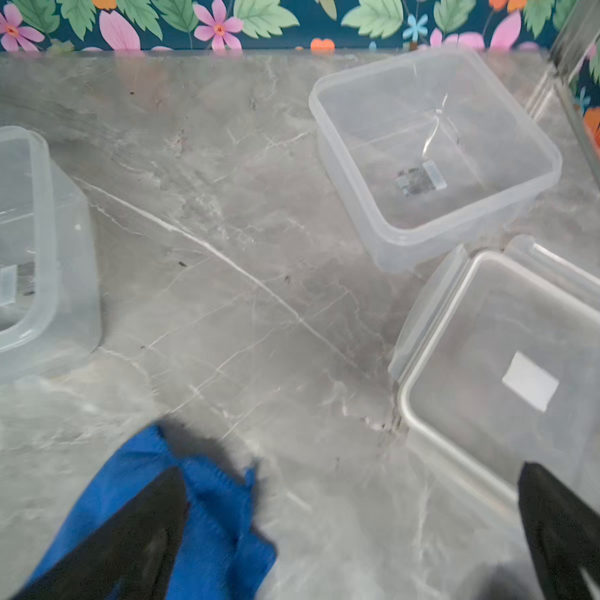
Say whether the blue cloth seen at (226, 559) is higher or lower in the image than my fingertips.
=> lower
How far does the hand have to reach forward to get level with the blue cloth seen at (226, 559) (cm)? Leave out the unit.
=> 5.8
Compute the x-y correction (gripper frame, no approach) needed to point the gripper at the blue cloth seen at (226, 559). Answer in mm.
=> left: 76 / down: 150
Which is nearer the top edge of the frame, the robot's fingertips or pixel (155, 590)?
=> the robot's fingertips
